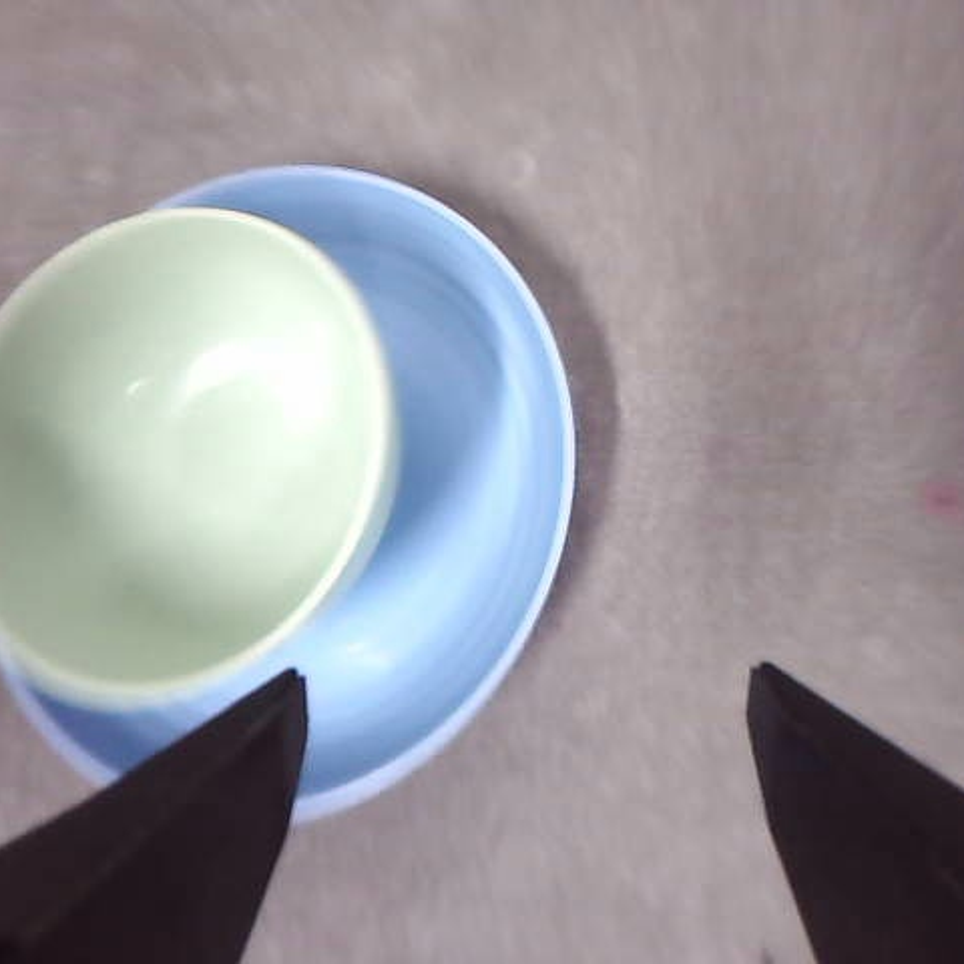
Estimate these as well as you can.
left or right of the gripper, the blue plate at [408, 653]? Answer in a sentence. The lateral correction needed for the blue plate is to the left.
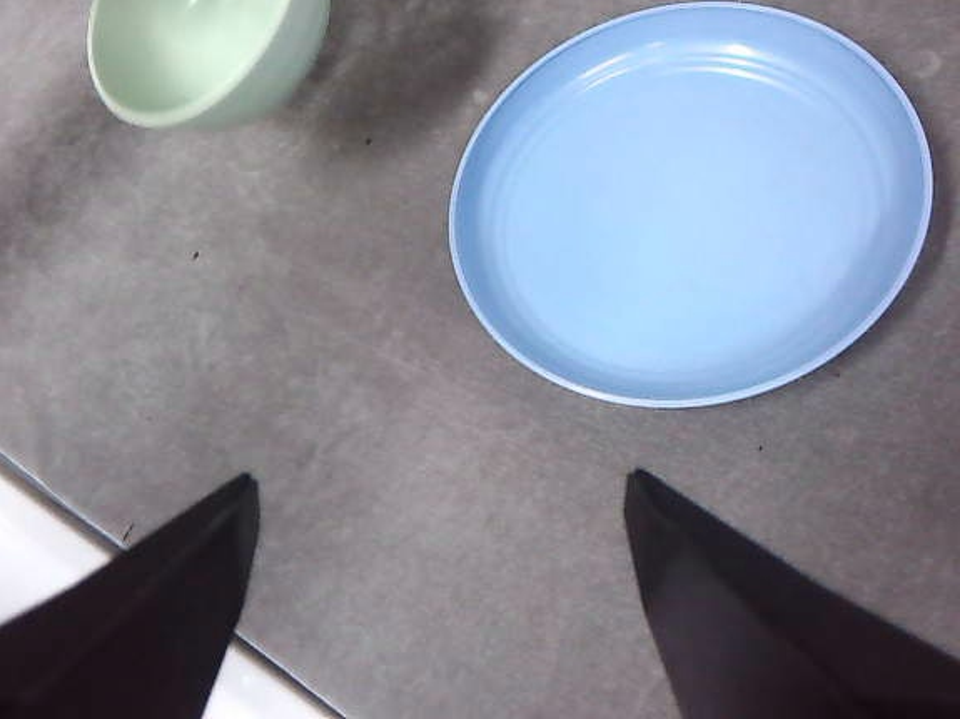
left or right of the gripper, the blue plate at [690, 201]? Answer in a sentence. The lateral correction needed for the blue plate is to the right.
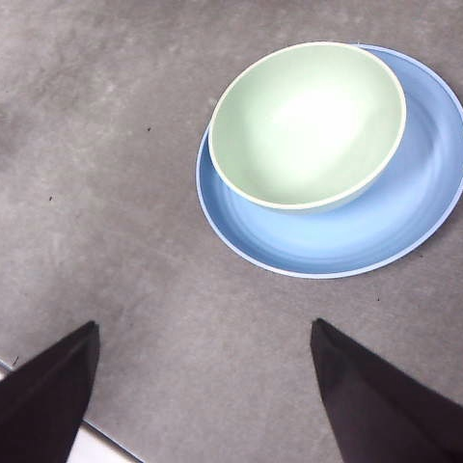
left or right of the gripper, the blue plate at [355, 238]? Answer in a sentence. The lateral correction needed for the blue plate is to the right.
